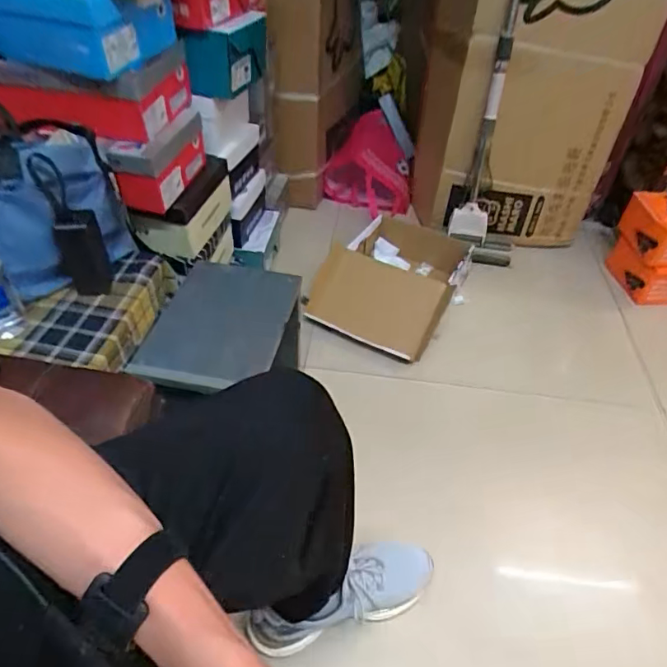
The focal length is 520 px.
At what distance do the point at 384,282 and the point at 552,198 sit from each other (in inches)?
19.30

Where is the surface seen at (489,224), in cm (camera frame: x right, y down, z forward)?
(43.4, -30.3, 143.5)

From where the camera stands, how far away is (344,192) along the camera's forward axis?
64.71 inches

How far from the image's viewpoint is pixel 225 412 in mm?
403

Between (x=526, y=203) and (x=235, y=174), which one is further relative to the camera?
(x=526, y=203)

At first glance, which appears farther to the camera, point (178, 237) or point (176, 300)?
point (176, 300)

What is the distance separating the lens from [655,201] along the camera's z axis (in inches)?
49.05

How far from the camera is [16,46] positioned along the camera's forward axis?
2.864ft

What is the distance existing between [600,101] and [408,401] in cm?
78.9

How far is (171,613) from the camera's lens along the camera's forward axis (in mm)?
274

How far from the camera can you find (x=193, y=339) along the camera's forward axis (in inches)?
48.27

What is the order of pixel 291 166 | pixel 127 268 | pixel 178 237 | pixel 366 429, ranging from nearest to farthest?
1. pixel 127 268
2. pixel 178 237
3. pixel 366 429
4. pixel 291 166

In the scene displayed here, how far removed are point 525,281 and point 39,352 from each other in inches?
46.51

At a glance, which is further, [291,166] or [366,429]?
[291,166]

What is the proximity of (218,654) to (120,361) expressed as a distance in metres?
0.607

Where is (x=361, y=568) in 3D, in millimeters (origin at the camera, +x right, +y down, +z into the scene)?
(41, 346, 760)

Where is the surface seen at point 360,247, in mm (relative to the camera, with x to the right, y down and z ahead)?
(70, -225, 1352)

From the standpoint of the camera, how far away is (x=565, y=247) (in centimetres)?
146.4

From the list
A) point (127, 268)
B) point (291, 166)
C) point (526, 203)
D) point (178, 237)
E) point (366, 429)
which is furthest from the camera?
point (291, 166)

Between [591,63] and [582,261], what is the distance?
0.493 metres

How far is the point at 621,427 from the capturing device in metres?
1.006

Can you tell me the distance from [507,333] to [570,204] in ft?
1.222

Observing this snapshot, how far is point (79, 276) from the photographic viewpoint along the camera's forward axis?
2.754 ft
